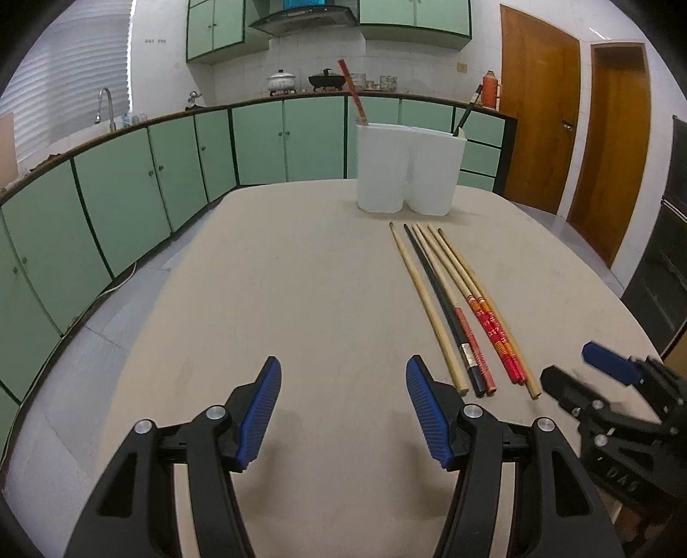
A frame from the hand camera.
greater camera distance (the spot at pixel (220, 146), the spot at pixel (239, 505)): spot at pixel (220, 146)
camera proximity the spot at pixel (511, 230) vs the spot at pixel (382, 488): spot at pixel (382, 488)
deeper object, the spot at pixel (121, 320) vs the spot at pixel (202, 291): spot at pixel (121, 320)
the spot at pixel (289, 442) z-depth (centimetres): 12.9
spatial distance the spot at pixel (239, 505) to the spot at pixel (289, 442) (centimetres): 4.9
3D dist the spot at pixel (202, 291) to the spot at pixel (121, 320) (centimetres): 107.3
